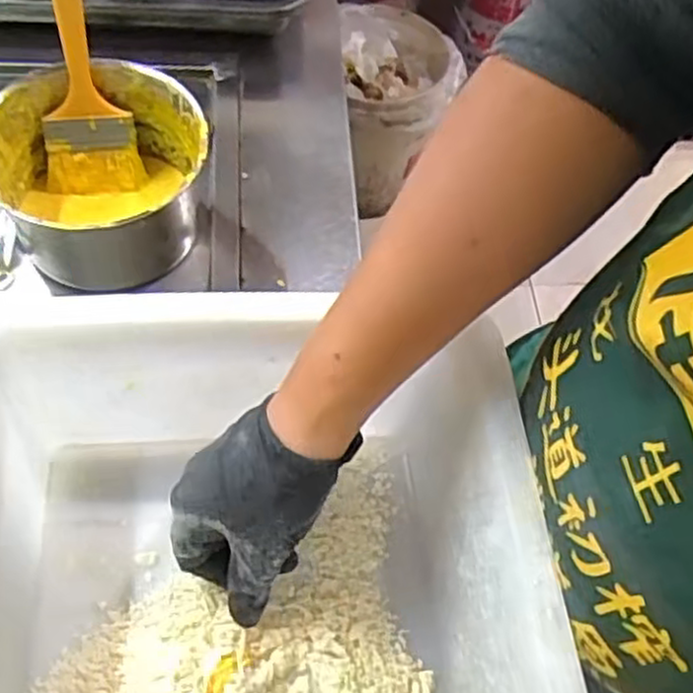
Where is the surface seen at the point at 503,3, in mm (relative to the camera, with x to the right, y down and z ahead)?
(419, -923, 2119)

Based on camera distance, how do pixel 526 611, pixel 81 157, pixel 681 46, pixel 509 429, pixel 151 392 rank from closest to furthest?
pixel 681 46, pixel 526 611, pixel 509 429, pixel 151 392, pixel 81 157

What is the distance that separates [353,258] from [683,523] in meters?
0.437

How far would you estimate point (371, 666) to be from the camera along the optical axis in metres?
0.462

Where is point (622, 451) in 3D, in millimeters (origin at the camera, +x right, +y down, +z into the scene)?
(112, 43, 313)

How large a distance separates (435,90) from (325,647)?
150.6 cm

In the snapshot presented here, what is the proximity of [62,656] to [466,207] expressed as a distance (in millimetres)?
359

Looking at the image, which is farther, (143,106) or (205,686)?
(143,106)

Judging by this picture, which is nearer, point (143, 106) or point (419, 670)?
point (419, 670)

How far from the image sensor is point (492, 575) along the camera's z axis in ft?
1.351

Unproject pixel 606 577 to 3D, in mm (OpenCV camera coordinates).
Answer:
(113, 102, 333)

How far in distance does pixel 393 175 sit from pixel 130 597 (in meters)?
1.613

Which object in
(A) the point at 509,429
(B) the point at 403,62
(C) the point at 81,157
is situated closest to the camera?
(A) the point at 509,429

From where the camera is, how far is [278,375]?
0.506 metres

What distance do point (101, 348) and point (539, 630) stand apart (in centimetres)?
29.7

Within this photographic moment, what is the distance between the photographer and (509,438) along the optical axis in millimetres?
425

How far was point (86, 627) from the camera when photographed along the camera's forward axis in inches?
18.02

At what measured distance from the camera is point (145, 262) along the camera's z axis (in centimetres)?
65.0

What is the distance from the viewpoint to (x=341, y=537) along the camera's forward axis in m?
0.511

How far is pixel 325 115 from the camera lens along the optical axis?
862mm

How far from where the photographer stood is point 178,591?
477 mm

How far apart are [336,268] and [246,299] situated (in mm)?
228
